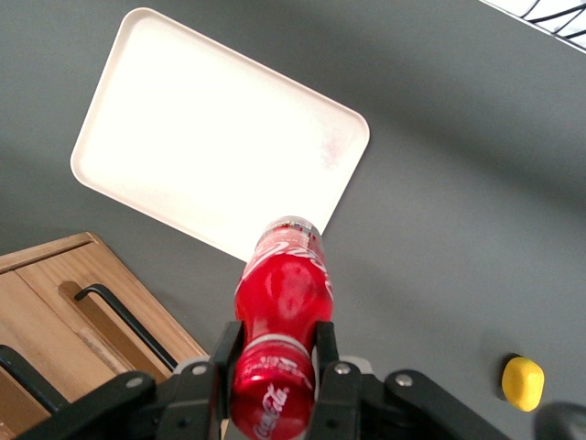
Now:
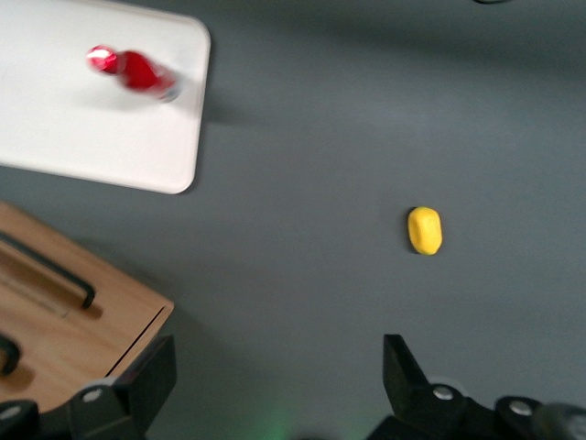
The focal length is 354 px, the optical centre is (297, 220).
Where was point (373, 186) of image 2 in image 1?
[481, 323]
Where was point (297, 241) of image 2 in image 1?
[387, 356]
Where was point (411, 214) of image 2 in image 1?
[512, 362]
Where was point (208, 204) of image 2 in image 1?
hidden
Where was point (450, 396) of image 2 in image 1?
on the gripper
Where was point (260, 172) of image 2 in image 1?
[374, 279]
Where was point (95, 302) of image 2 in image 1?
hidden
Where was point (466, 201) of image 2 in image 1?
[568, 362]
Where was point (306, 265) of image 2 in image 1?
hidden
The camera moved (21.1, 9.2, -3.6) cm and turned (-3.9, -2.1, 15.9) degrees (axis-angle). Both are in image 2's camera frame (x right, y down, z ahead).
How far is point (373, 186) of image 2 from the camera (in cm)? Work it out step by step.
Same point in image 1: (481, 323)
Lens distortion: small
With the camera's turn undone = (481, 323) rotated by (3.9, 2.1, -15.9) degrees = (513, 243)
Shift in x = 513 - 373 = 140 px
Pixels from centre = 513 - 297 = 216 px
Depth = (focal length × move right - pixels from centre × move ahead) / shift = (354 × 21.1 - 216 × (-3.6)) / 140 = (7469.4 - (-777.6)) / 140 = 8247 / 140 = 58.9 cm
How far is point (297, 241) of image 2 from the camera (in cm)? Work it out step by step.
Same point in image 1: (387, 356)
Lens distortion: small
With the camera's turn undone = (387, 356) rotated by (3.9, 2.1, -15.9) degrees = (429, 300)
Shift in x = 429 - 297 = 132 px
Pixels from centre = 429 - 297 = 132 px
Depth = (focal length × move right - pixels from centre × move ahead) / shift = (354 × 21.1 - 132 × (-3.6)) / 132 = (7469.4 - (-475.2)) / 132 = 7944.6 / 132 = 60.2 cm
